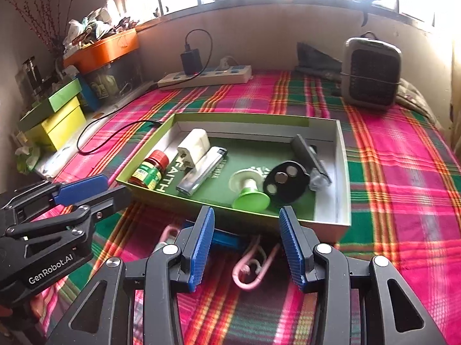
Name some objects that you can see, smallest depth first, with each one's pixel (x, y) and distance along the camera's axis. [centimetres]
green and white plunger: [247, 182]; 18.2 cm
black round disc: [288, 181]; 18.5 cm
small jar with red lid: [149, 173]; 20.6 cm
white plastic charger: [196, 145]; 23.3 cm
green cardboard box: [260, 142]; 26.4 cm
gray electric heater: [370, 72]; 26.8 cm
orange storage box: [94, 48]; 36.6 cm
white power strip: [237, 74]; 43.0 cm
black power adapter: [192, 64]; 45.7 cm

